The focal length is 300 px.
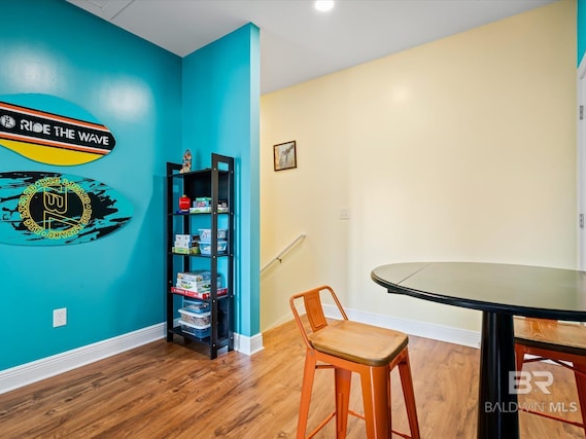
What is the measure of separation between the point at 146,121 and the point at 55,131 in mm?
720

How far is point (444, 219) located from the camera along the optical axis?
2687mm

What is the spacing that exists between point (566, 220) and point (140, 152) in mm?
3326

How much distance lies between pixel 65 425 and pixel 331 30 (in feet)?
10.5

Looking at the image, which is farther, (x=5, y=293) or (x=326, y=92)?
(x=326, y=92)

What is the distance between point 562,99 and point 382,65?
1449 mm

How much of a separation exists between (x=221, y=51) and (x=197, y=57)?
339 mm

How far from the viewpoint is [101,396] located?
5.79ft

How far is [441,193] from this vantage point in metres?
2.70

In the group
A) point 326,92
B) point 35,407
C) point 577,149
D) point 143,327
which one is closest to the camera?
point 35,407

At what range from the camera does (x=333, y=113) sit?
130 inches

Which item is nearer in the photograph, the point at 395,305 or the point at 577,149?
the point at 577,149

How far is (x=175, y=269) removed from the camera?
2.76 meters

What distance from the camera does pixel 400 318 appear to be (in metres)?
2.90

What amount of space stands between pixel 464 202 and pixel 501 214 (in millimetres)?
268

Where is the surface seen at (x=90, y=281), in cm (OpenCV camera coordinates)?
(-153, 47, 221)

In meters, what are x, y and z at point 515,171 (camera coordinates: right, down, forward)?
(1.71, -0.37, 2.39)

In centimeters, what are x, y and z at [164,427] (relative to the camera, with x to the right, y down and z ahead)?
(-66, 106, 151)

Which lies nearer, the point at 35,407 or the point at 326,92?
the point at 35,407

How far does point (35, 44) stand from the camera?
77.1 inches

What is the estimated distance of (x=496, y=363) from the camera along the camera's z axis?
1032mm

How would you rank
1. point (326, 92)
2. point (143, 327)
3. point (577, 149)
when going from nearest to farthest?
point (577, 149), point (143, 327), point (326, 92)

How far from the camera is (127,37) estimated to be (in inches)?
97.6
